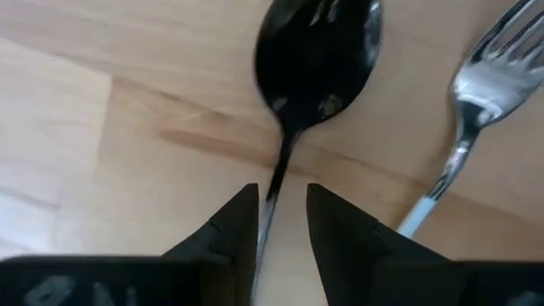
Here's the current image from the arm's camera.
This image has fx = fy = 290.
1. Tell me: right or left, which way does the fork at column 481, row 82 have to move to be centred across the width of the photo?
left
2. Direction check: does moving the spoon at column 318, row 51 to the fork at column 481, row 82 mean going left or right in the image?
right
